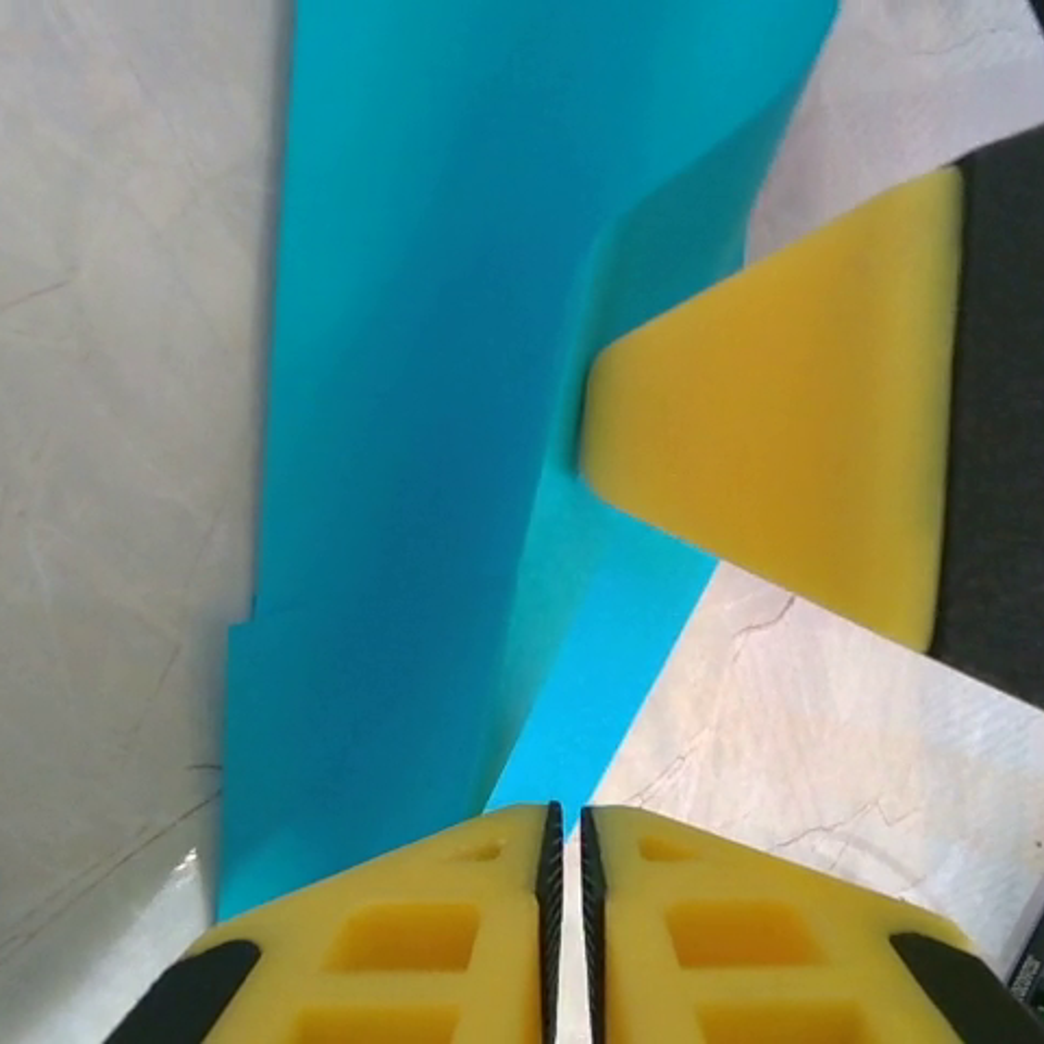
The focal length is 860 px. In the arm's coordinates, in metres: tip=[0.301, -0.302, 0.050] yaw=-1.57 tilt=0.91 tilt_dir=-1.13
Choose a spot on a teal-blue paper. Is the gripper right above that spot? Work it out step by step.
Teal-blue paper: pixel (516, 179)
Where the gripper would land: (393, 774)
Offset right in the image ≈ 0.021 m
Offset up in the image ≈ 0.079 m
Image right, in the arm's axes = (cos(yaw), sin(yaw)) = (cos(-1.57), sin(-1.57)) = (0.001, -1.000)
Image up, in the arm's axes = (-sin(yaw), cos(yaw)) = (1.000, 0.001)
Move = offset right × image right + offset up × image up = 0.021 × (0.001, -1.000) + 0.079 × (1.000, 0.001) = (0.079, -0.021) m
Goal = tip + move = (0.301, -0.302) + (0.079, -0.021) = (0.380, -0.323) m
Distance to move = √(0.079² + (-0.021)²) = 0.082 m
Lined up (within 0.02 m)? 0.082 ≥ 0.02, so no
